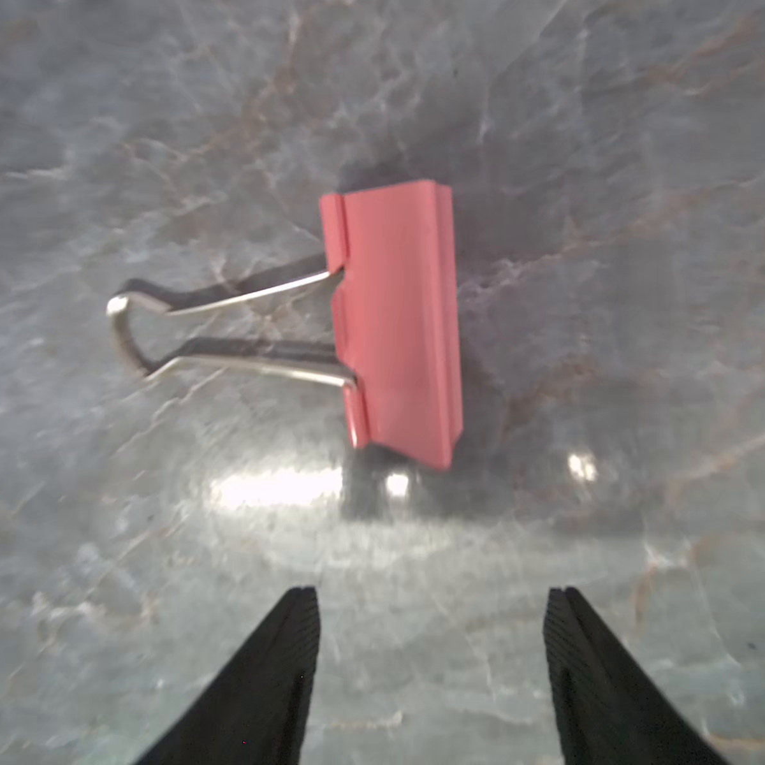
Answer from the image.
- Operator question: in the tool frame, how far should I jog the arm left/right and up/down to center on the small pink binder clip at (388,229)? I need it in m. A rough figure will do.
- 0.01 m to the left and 0.07 m up
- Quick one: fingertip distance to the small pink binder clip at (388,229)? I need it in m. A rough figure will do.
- 0.08 m
